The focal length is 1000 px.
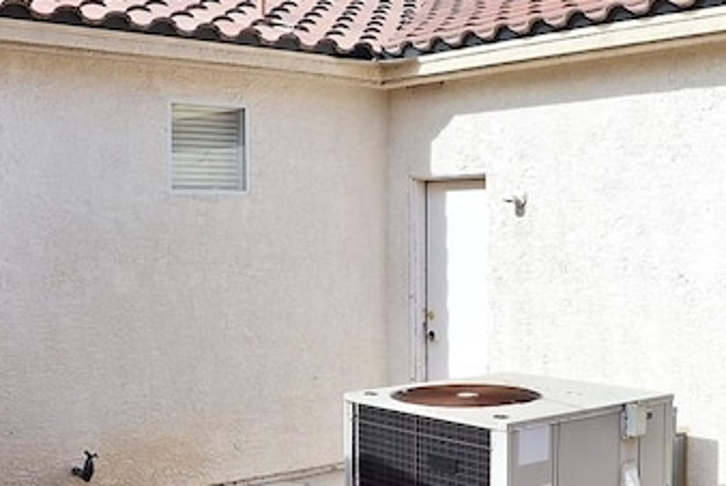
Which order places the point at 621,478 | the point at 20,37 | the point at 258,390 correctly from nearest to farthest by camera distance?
the point at 621,478 → the point at 20,37 → the point at 258,390

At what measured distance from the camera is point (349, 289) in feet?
31.8

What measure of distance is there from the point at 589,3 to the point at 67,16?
4.04 metres

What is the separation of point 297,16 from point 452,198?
2439 mm

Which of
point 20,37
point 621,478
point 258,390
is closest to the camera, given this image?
point 621,478

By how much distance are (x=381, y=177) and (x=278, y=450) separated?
110 inches

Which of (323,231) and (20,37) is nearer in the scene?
(20,37)

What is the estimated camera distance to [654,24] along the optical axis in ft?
23.4

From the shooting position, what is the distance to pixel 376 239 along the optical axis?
9925 millimetres

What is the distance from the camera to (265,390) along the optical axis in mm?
9181

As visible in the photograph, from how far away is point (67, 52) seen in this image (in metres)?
8.09

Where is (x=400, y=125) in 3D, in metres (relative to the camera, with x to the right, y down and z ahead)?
(0.38, -1.14, 9.85)

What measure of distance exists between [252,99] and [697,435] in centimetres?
475

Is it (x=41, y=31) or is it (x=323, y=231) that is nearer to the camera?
(x=41, y=31)

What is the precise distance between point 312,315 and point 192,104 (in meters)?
2.20

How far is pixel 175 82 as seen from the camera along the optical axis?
868 cm

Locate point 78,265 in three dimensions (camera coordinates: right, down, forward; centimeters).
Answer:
(-222, 18, 823)

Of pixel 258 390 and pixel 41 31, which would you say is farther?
pixel 258 390

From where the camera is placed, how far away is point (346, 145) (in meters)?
9.68

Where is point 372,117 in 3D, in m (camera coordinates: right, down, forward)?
(0.11, -1.23, 9.89)

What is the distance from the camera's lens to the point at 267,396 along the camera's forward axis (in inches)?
362

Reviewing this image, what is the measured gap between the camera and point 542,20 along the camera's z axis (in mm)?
7898

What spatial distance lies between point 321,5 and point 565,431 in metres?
6.35
